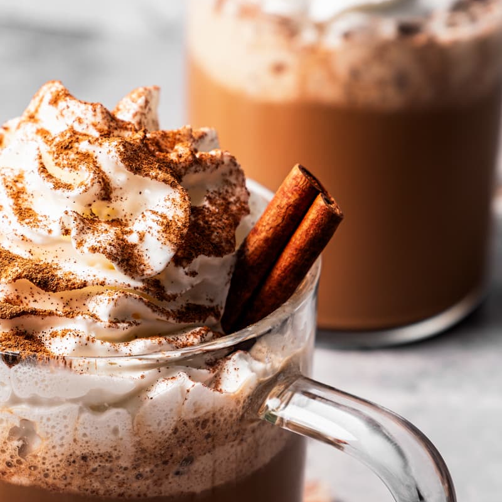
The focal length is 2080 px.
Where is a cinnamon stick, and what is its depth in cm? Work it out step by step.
Location: (268, 241)
Edge pixels: (226, 330), (307, 169)
Apparent size = √((307 - 226)² + (330 - 169)²) = 180 px
Real size ≈ 3.5 cm
Depth = focal length × real size / apparent size = 2080 × 3.5 / 180 = 40.4 cm
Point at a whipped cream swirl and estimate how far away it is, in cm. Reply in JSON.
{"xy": [71, 231], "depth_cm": 38.8}
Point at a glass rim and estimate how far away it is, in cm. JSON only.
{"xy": [103, 357], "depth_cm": 37.0}
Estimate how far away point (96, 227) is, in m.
0.388
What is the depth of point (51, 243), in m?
0.389
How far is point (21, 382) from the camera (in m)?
0.372
